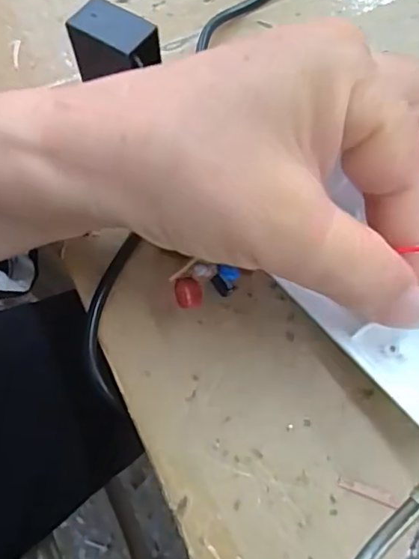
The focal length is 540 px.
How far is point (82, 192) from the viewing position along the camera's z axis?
13.8 centimetres

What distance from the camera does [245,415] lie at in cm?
18.6

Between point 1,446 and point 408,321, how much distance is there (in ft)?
0.992

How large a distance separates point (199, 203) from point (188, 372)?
0.079 metres

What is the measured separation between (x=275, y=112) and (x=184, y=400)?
4.07 inches

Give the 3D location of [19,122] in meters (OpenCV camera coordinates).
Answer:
(-0.051, -0.042, 0.142)

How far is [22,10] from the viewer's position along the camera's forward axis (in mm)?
249

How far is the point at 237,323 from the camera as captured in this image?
0.197 meters

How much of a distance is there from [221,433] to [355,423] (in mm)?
45

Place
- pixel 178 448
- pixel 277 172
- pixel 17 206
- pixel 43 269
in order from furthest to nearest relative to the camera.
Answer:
pixel 43 269 > pixel 178 448 > pixel 17 206 > pixel 277 172

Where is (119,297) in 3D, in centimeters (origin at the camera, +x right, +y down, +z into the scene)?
(-3.3, 0.7, 19.8)

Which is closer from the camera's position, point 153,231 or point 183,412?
point 153,231

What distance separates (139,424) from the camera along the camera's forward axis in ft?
0.605

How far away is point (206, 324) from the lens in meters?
0.196

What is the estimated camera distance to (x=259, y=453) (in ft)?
0.594

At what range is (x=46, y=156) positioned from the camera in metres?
0.139

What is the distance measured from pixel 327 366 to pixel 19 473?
270 millimetres

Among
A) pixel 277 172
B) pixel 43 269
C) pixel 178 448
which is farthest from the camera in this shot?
pixel 43 269

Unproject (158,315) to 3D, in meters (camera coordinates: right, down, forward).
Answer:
(-0.018, 0.013, 0.198)

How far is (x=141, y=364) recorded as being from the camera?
0.191m

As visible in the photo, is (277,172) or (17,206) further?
(17,206)

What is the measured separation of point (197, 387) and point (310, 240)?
0.259 feet

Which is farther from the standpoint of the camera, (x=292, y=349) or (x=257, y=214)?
(x=292, y=349)
